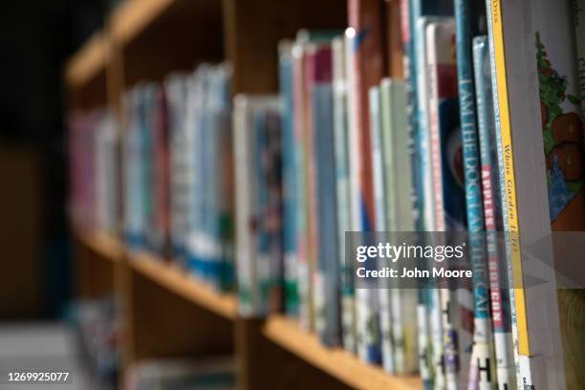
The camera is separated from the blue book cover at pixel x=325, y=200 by 41.2 inches.
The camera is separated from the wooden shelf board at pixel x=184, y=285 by 55.9 inches.
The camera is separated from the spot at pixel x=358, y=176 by 38.8 inches.
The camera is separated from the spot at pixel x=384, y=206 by 37.3 inches.
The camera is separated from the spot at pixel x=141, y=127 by 66.6 inches.
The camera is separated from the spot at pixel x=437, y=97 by 34.4 inches.
